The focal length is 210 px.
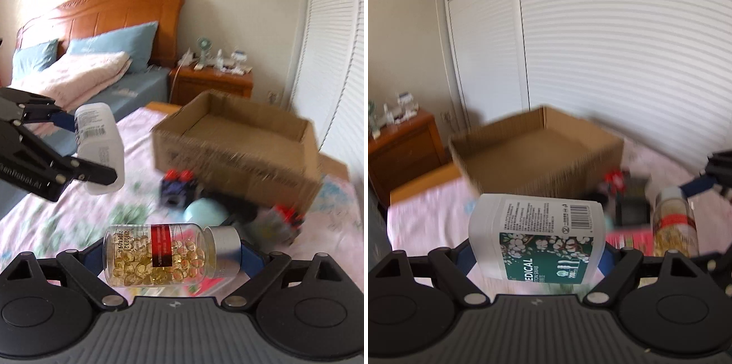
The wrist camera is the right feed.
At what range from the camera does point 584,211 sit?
12.4cm

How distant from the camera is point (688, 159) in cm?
50.8

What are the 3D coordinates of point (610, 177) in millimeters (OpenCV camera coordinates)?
(105, -8, 351)

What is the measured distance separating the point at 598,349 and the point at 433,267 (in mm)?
72

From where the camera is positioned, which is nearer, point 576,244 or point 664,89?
point 576,244

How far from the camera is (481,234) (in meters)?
0.113

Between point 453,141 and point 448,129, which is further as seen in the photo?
point 448,129

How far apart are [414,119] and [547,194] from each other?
40.54 inches

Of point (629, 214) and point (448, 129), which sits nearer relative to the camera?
point (629, 214)

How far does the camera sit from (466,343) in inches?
1.47

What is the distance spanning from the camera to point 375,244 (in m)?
0.493

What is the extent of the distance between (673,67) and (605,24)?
229mm

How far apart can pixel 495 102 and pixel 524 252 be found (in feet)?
3.723

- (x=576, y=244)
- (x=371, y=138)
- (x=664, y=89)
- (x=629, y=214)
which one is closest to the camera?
(x=576, y=244)

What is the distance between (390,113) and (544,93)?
0.914 metres

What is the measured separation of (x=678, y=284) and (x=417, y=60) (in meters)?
1.581

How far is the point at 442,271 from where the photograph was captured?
0.229 feet

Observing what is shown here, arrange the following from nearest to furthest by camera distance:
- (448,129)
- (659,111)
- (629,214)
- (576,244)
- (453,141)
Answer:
(576,244)
(629,214)
(453,141)
(659,111)
(448,129)

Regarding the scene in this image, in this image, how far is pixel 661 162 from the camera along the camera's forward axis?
412 mm

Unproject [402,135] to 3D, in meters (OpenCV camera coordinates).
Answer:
(-0.739, -0.246, 0.839)

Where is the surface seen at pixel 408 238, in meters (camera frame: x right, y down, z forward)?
(-0.236, 0.095, 0.281)

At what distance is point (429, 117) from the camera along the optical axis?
0.923 metres

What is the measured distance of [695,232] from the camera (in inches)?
5.64
